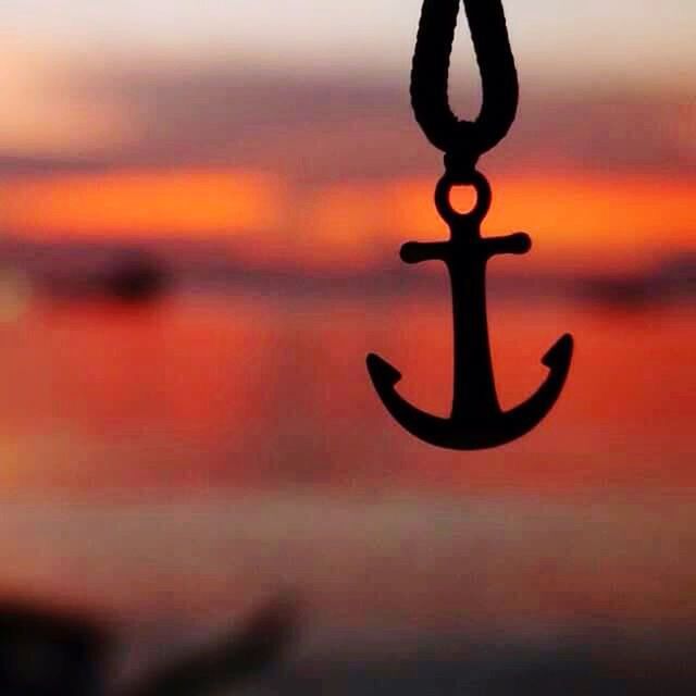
1. To grasp the anchor pendant at (x=470, y=338), what opening width is needed?
Options: 4.3 centimetres | 2.3 centimetres
2.3 centimetres
2. gripper aperture needed for the anchor shank?
0.4 centimetres
3. What's the z-distance of the anchor shank from the camera?
Options: 48.8 centimetres | 16.9 centimetres | 28.7 centimetres | 82.9 centimetres
28.7 centimetres
4. Compute the real length of the anchor shank.
Options: 2.0 centimetres | 0.5 centimetres | 1.0 centimetres
2.0 centimetres
